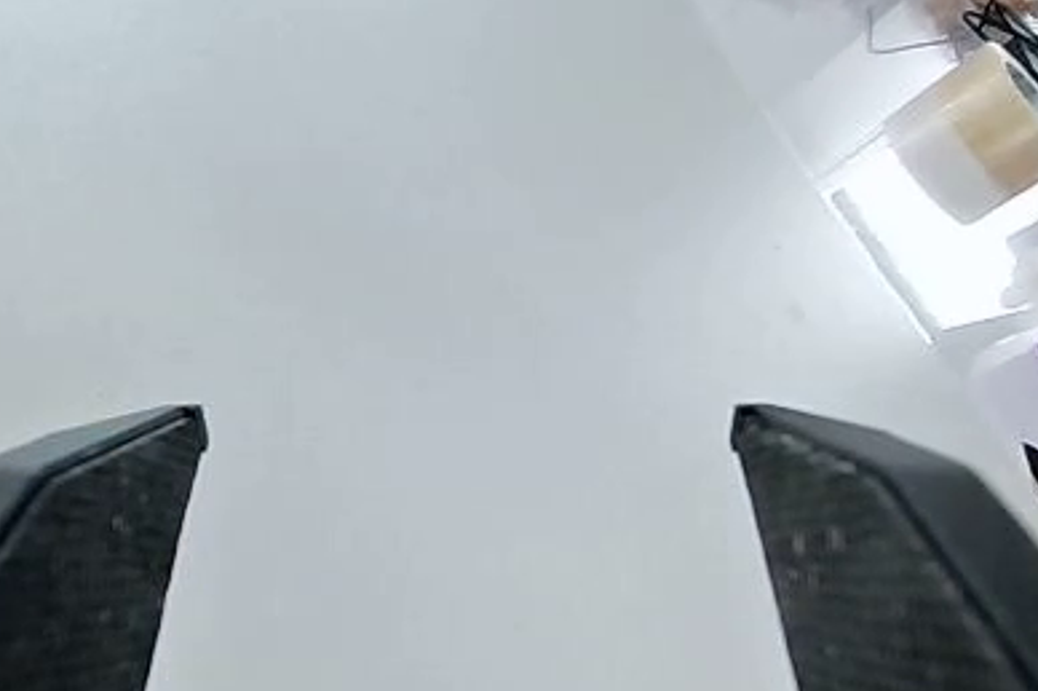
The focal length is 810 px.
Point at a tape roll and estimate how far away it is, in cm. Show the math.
Position in the image: (980, 135)
Opposite edges: (936, 81), (1021, 191)
Size in pixels = √((1021 − 936)² + (191 − 81)²) = 139 px
Real size ≈ 10.2 cm
Distance from the camera = focal length × real size / size in pixels = 810 × 10.2 / 139 = 59.4 cm
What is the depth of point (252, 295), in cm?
16.9
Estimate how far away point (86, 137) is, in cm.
16.6
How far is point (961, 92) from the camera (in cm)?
59.1
